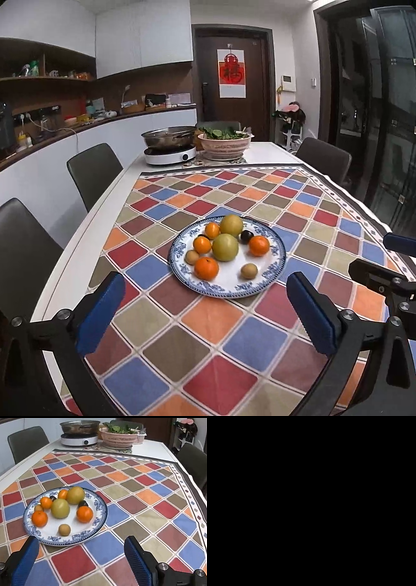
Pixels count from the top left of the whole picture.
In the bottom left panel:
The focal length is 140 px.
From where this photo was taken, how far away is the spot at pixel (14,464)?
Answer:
114.7 cm
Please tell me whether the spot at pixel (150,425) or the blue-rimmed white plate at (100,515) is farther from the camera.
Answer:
The spot at pixel (150,425)
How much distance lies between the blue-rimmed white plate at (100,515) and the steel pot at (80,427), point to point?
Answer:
59.3 cm
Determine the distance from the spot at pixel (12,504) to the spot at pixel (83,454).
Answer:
47.0 cm
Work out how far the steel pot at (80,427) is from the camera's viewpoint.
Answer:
71.1 cm
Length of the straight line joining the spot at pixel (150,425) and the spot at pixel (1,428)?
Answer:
215.2 cm
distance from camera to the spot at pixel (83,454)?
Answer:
71.9 cm
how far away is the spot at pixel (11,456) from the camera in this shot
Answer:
108.0 cm
